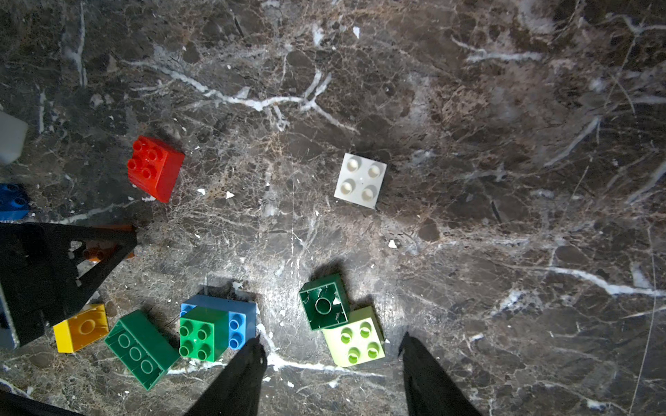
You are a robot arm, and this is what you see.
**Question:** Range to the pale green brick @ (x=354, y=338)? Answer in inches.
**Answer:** 7.3

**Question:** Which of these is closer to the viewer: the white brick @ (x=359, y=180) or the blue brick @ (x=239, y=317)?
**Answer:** white brick

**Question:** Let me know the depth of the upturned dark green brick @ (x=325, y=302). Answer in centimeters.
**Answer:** 19.0

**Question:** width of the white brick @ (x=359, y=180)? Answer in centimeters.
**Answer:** 3.2

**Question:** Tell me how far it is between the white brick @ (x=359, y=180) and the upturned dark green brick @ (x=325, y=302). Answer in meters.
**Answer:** 0.095

